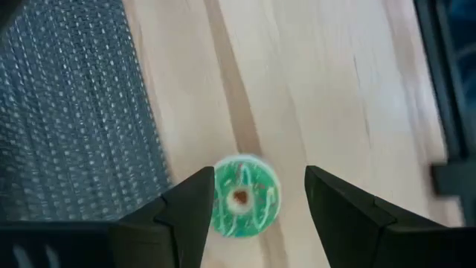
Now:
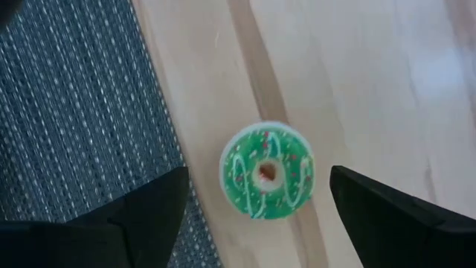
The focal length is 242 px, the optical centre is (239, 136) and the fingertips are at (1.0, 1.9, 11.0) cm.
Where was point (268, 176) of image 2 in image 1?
[241, 200]
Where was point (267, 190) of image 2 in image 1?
[239, 212]
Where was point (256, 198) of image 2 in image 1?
[228, 219]
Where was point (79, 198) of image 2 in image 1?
[77, 211]
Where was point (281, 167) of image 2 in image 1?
[251, 194]
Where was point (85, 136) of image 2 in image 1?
[86, 158]
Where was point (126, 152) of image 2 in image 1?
[120, 173]
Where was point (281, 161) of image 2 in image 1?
[251, 189]
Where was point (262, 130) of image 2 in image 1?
[236, 162]
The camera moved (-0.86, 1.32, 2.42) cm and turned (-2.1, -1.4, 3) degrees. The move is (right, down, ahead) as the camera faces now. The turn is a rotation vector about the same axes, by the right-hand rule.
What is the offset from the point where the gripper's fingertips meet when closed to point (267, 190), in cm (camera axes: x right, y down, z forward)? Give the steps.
In image 1: (239, 212)
Lens distortion: small
Without the rotation = (239, 212) rotated by (2.1, 1.4, -3) degrees = (249, 202)
Parallax in x = 249 - 267 = -18 px
Pixels from centre = 249 - 239 = 10 px
Depth = (focal length · move right - pixels from centre · move ahead) / parallax = (242 · (-0.86) - 10 · 2.42) / (-18) = (-208.12 - 24.2) / (-18) = -232.32 / (-18) = 12.9 cm
Right of the camera = (x - centre x) · depth / focal length = (267 - 239) · 12.9 / 242 = 1.5 cm
Down from the camera = (y - centre y) · depth / focal length = (190 - 136) · 12.9 / 242 = 2.9 cm
Offset = (right, down, depth) - fingertips = (1.5, 2.9, 12.9) - (1.0, 1.9, 11.0) = (0.5, 1.0, 1.9) cm
Between the fingers? no
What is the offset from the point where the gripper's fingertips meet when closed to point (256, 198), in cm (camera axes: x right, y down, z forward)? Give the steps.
In image 1: (228, 219)
Lens distortion: small
Without the rotation = (228, 219) rotated by (2.1, 1.4, -3) degrees = (238, 209)
Parallax in x = 238 - 256 = -18 px
Pixels from centre = 238 - 239 = -1 px
Depth = (focal length · move right - pixels from centre · move ahead) / parallax = (242 · (-0.86) - (-1) · 2.42) / (-18) = (-208.12 - (-2.42)) / (-18) = -205.7 / (-18) = 11.4 cm
Right of the camera = (x - centre x) · depth / focal length = (256 - 239) · 11.4 / 242 = 0.8 cm
Down from the camera = (y - centre y) · depth / focal length = (198 - 136) · 11.4 / 242 = 2.9 cm
Offset = (right, down, depth) - fingertips = (0.8, 2.9, 11.4) - (1.0, 1.9, 11.0) = (-0.2, 1.0, 0.4) cm
Between the fingers? maybe
